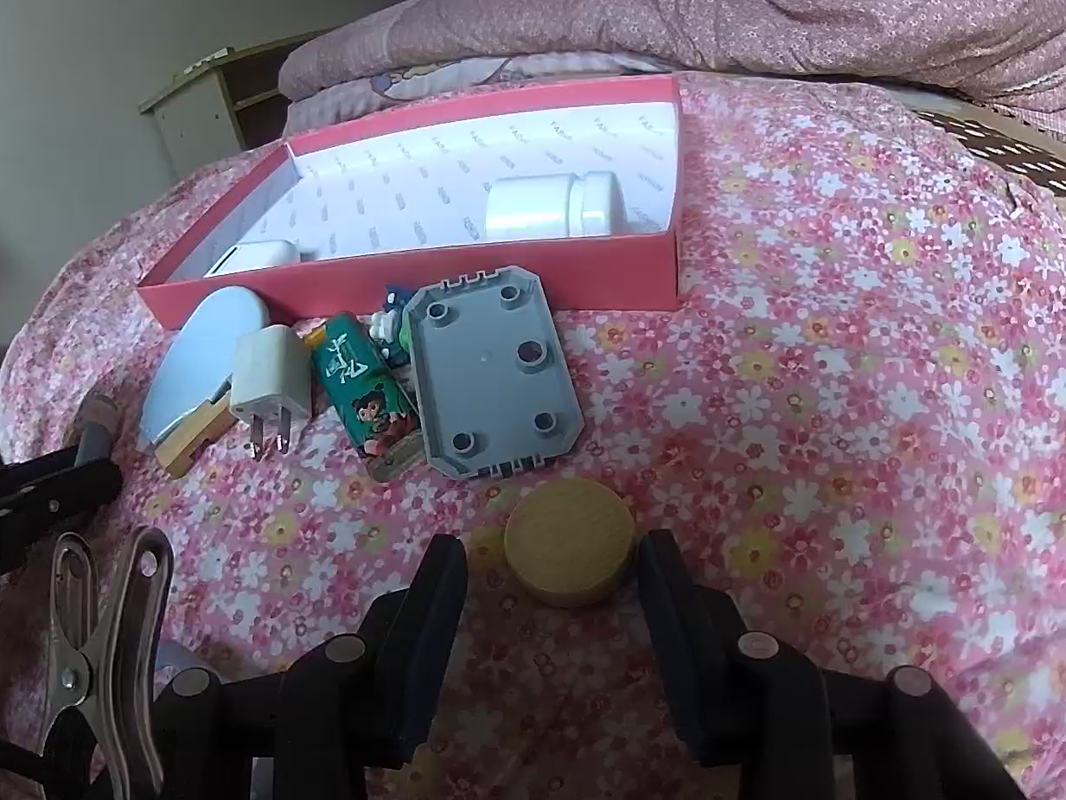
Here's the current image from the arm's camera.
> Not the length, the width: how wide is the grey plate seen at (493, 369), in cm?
4.5cm
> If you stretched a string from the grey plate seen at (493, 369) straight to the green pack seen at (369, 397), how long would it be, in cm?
4.2cm
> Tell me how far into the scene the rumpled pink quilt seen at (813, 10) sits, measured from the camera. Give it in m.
0.483m
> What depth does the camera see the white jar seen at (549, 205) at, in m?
0.164m
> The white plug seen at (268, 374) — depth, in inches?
6.3in
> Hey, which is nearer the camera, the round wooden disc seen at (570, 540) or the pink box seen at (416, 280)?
The round wooden disc
